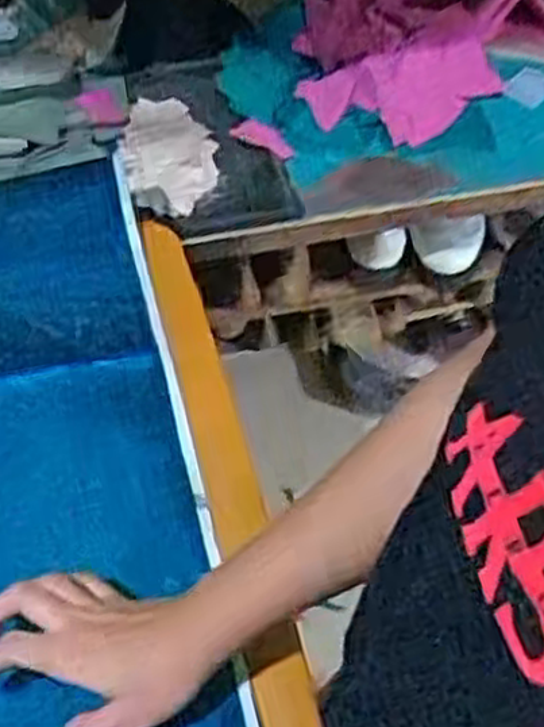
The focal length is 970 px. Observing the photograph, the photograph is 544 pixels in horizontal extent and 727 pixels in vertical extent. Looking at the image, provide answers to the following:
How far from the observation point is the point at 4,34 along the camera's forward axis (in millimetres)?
1039

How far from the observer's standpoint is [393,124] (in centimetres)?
101.0

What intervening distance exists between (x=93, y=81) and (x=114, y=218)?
12.18 inches

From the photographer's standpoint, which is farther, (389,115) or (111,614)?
(389,115)

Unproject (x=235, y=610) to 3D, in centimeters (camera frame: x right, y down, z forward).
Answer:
(-2.0, 13.0, 51.1)

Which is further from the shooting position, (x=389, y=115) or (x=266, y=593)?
(x=389, y=115)

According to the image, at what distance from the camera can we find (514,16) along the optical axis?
105.0 cm

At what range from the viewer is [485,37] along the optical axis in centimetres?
105.3

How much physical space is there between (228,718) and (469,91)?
2.428 ft

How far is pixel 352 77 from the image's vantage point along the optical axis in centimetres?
101.8

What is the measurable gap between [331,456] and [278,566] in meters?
1.04

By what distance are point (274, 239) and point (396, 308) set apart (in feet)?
1.27

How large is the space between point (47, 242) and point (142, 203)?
0.17m

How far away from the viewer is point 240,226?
951 millimetres

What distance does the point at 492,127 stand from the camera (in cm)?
102.3

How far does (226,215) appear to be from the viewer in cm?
94.4

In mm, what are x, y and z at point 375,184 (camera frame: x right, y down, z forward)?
(102, -178, 983)

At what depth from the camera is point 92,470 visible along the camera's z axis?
26.30 inches

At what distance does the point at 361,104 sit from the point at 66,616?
0.66 m

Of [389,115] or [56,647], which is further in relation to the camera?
[389,115]

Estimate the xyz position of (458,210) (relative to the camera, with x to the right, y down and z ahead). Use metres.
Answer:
(0.189, -0.157, 1.018)
